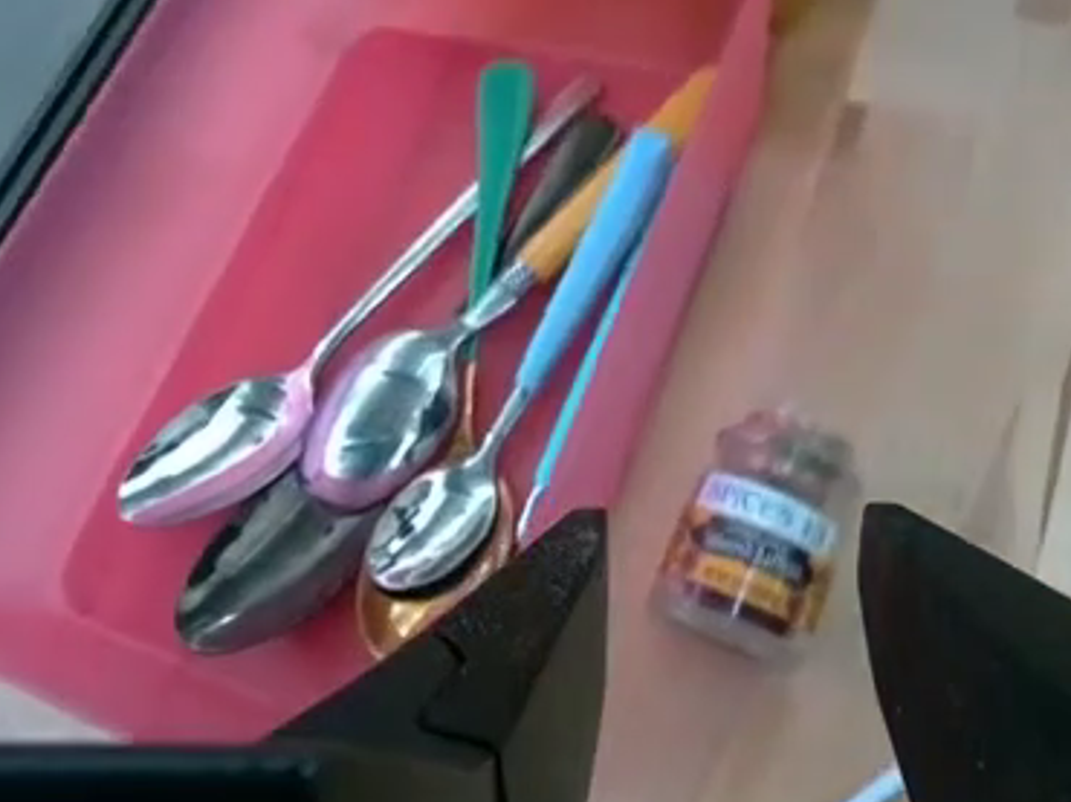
Is the jar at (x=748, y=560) skinnier than 85mm? (Y/N) Answer: Y.
which way does the blue handle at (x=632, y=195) move in the image to get to the jar, up or down? Answer: Down.
